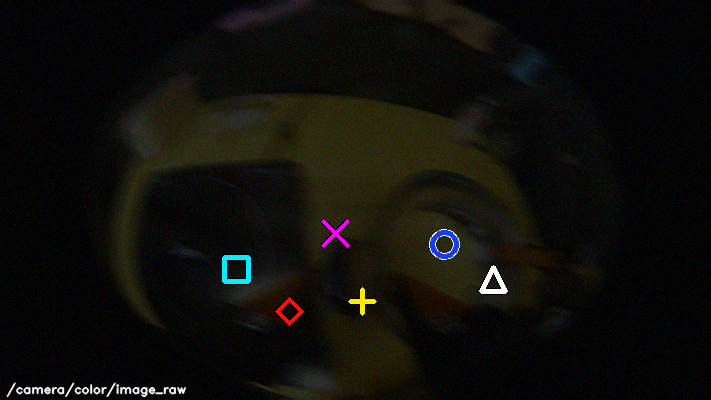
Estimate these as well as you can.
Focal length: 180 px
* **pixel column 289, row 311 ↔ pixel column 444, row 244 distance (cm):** 22.5
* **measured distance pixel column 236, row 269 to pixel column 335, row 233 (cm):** 13.1
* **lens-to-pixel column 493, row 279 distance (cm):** 19.8
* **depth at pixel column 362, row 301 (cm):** 18.7
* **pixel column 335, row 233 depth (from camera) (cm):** 22.4
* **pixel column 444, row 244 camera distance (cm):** 23.0
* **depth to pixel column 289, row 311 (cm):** 8.2
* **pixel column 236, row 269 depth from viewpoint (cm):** 13.1
